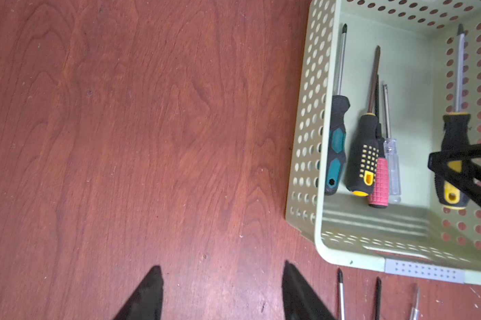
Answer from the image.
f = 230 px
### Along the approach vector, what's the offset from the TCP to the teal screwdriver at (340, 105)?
The teal screwdriver at (340, 105): 19.3 centimeters.

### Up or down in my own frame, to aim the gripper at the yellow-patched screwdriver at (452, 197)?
You'd move down.

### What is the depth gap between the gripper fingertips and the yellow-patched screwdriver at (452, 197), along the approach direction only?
Approximately 10.6 centimeters.

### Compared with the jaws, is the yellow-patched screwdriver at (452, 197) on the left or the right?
right

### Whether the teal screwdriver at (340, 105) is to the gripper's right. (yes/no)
Yes

